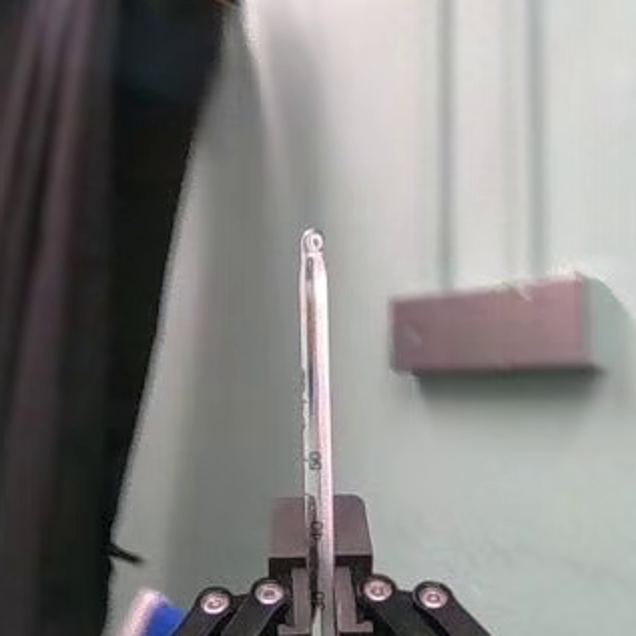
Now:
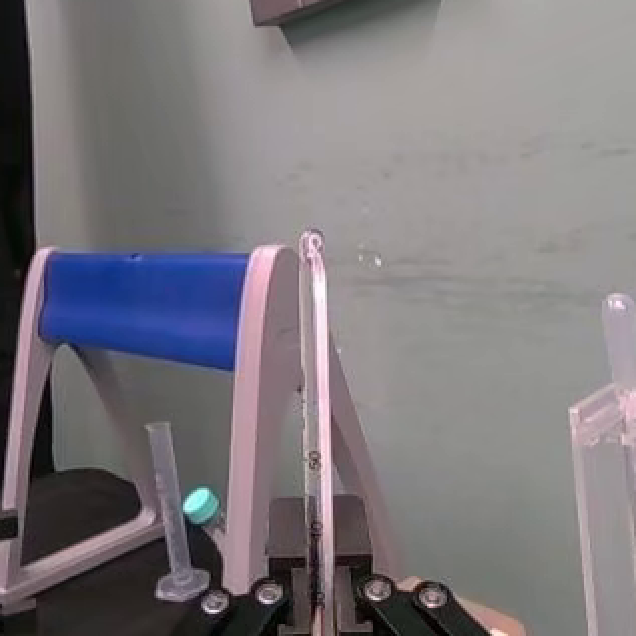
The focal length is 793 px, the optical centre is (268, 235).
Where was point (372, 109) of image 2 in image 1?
[501, 487]
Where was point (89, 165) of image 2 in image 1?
[189, 445]
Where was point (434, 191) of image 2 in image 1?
[560, 598]
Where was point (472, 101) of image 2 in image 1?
[615, 514]
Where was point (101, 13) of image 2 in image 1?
[236, 305]
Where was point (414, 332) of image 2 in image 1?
out of view
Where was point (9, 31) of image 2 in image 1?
[147, 303]
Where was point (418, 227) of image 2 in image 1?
[536, 633]
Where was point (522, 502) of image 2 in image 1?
out of view
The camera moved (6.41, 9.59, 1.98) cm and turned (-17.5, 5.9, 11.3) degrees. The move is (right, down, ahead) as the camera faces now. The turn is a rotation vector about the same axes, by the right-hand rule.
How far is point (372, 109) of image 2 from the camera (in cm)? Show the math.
Same point in image 1: (501, 487)
Lens distortion: small
With the camera's turn undone = (501, 487) rotated by (17.5, -5.9, -11.3) degrees = (426, 196)
Shift in y = 196 - 109 = 87 px
Pixels from centre = 196 - 235 = -39 px
Depth = (focal length × move down - pixels from centre × move ahead) / shift = (793 × 9.59 - (-39) × 1.98) / 87 = (7604.87 - (-77.22)) / 87 = 7682.09 / 87 = 88.3 cm
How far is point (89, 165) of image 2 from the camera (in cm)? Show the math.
Same point in image 1: (189, 445)
Lens distortion: small
With the camera's turn undone = (189, 445) rotated by (17.5, -5.9, -11.3) degrees = (128, 220)
Shift in y = 220 - 165 = 55 px
Pixels from centre = 220 - 235 = -15 px
Depth = (focal length × move down - pixels from centre × move ahead) / shift = (793 × 9.59 - (-15) × 1.98) / 55 = (7604.87 - (-29.7)) / 55 = 7634.57 / 55 = 138.8 cm
